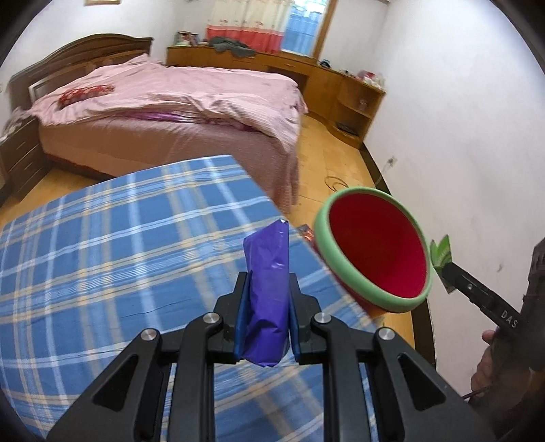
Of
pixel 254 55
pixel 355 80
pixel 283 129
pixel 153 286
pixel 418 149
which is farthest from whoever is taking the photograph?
pixel 254 55

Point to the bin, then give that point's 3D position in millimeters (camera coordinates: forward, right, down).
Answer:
(373, 252), at (448, 243, 64)

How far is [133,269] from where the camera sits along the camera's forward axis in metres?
0.208

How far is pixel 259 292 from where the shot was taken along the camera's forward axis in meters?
0.094

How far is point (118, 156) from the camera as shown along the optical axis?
0.814 meters

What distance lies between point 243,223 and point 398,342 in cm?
25.7

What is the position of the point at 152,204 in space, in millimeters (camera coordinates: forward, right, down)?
(283, -179, -32)

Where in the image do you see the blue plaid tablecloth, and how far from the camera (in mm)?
(112, 258), 207 mm

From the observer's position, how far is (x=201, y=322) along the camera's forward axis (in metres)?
0.073

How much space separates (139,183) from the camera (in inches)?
12.02

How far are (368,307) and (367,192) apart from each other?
231 mm

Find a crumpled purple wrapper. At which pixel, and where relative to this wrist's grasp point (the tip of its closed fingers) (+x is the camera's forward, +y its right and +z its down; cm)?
(267, 292), offset (-3.7, -0.1, -0.3)

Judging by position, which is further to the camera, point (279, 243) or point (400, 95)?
point (400, 95)

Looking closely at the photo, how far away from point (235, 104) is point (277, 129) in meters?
0.191

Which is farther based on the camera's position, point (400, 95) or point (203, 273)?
point (400, 95)

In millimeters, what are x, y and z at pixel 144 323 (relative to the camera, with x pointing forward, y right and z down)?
(171, -129, 102)

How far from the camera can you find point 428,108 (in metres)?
1.014

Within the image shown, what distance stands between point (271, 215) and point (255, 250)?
8.36 inches

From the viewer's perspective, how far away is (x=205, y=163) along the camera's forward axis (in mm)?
381

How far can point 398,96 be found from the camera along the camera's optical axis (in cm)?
143.6
